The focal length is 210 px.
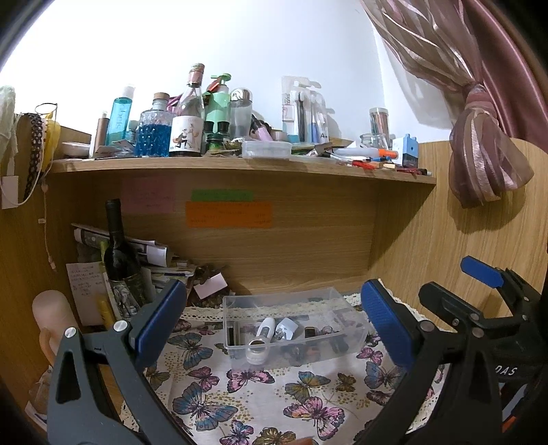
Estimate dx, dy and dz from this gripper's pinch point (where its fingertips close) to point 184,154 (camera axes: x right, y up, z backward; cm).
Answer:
(-13.0, 13.1, -14.4)

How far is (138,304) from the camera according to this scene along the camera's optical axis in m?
0.29

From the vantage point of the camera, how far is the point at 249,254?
516 mm

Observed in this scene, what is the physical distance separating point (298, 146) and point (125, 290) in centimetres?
37.4

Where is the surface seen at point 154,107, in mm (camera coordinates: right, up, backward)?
(-192, 183, -262)

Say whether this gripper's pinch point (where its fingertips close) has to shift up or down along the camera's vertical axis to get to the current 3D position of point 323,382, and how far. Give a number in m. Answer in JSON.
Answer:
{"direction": "down", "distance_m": 0.232}

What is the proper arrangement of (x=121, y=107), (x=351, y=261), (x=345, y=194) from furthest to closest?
(x=351, y=261)
(x=345, y=194)
(x=121, y=107)

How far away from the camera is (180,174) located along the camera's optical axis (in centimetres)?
44.1

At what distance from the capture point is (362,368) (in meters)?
0.29

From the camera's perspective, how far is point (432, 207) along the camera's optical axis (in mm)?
367

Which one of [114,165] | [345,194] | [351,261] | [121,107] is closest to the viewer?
[114,165]

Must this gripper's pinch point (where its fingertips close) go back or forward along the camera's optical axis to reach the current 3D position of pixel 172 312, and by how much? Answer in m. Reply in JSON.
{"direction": "back", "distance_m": 0.045}

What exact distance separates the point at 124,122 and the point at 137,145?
0.388ft

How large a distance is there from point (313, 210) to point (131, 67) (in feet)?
2.15

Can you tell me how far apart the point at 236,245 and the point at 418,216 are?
1.459 feet

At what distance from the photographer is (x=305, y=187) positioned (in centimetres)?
51.5

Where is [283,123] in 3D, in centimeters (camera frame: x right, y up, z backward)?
(2.1, 22.1, -44.0)

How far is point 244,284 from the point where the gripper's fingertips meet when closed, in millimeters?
424

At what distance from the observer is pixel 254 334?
0.39m

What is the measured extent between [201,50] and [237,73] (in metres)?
0.13

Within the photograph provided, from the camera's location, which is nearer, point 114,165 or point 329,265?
point 114,165

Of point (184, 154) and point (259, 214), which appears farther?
point (259, 214)

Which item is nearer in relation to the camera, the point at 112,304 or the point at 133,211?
the point at 112,304

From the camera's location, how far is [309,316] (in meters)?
0.47

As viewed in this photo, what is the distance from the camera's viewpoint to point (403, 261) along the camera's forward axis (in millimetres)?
455

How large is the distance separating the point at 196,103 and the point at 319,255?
465mm

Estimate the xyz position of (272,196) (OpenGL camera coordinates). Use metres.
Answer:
(-0.004, 0.060, -0.501)
